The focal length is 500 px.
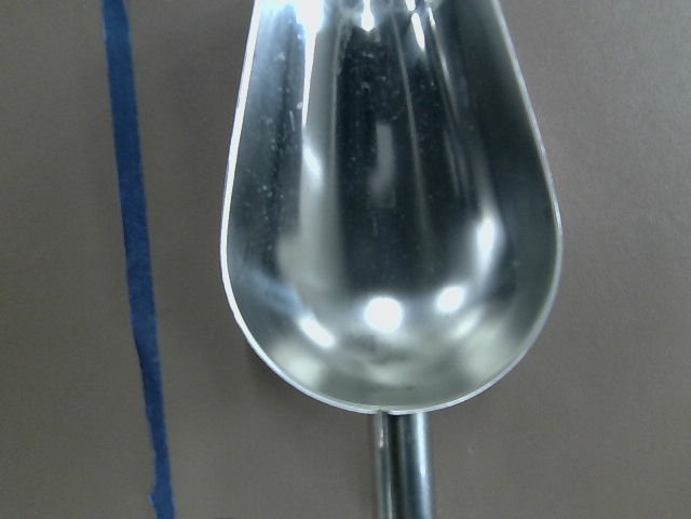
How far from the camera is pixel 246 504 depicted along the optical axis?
19.9cm

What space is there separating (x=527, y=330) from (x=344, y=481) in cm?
9.3

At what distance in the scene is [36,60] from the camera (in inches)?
7.31

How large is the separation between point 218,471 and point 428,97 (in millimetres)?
163

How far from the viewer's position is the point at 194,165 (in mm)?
188

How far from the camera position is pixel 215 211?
18.9 cm

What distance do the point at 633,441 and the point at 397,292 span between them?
111mm

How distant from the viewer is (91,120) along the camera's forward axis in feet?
0.614

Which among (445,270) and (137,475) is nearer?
(445,270)

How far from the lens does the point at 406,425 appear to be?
0.632 ft

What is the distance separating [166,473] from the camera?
0.652 feet

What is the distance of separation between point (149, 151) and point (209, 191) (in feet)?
0.089

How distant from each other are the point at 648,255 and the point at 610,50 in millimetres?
76

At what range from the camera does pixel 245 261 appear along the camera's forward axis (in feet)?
0.515

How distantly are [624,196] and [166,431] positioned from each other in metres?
0.197

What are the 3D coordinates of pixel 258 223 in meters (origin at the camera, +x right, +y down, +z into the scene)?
(-0.029, -0.011, 0.163)

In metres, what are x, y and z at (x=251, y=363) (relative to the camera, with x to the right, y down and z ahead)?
(-0.037, 0.041, 0.194)

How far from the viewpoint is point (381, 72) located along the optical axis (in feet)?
0.575

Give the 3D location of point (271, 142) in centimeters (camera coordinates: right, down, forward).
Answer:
(-2.5, -3.9, 16.8)

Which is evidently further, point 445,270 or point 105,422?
point 105,422
